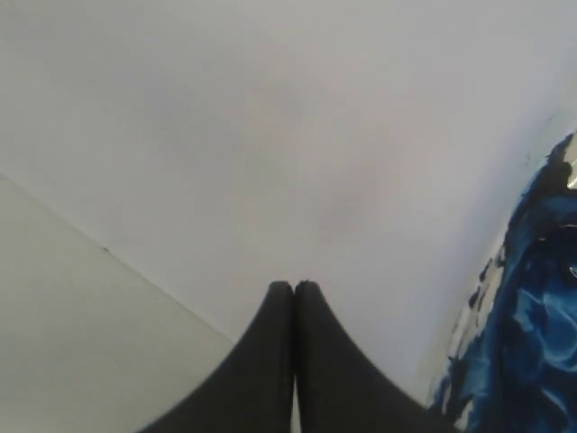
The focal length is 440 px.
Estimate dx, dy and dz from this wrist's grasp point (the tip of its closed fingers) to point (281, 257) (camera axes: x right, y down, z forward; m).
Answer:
(-0.004, -0.011, 0.035)

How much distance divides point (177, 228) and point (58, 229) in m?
0.03

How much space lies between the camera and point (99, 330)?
0.432 ft

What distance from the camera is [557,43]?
220 mm

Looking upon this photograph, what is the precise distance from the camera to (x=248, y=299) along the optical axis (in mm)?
148

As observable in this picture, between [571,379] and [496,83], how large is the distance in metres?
0.13

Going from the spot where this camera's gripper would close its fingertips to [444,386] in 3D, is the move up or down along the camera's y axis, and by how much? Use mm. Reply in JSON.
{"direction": "down", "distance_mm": 27}

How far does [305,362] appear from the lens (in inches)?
3.17

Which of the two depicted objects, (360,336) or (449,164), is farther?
(449,164)

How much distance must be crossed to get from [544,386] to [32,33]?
0.729 feet

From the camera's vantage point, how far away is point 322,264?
0.16 m

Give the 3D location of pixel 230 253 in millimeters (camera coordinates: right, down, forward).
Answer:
(-19, 19, 149)

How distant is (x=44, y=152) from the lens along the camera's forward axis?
135mm

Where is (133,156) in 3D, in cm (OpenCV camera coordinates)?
(-5.0, -1.3, 14.4)

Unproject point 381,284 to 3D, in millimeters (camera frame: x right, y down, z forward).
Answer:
(35, 33, 165)

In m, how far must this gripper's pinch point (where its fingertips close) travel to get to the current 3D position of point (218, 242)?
0.04

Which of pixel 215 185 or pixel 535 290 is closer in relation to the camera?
pixel 215 185

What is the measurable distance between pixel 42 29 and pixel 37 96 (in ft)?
0.07

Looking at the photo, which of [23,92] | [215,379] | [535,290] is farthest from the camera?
[535,290]

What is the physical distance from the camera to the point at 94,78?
0.473 feet

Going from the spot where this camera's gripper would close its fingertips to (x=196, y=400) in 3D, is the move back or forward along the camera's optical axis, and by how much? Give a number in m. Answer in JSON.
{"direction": "back", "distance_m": 0.053}

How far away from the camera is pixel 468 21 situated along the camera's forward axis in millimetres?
204

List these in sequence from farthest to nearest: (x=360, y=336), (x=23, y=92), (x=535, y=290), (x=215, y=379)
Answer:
1. (x=535, y=290)
2. (x=360, y=336)
3. (x=23, y=92)
4. (x=215, y=379)

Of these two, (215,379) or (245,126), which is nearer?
(215,379)

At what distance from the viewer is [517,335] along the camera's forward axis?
6.88 inches

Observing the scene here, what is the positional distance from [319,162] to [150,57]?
0.07 metres

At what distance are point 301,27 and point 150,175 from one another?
8.3 centimetres
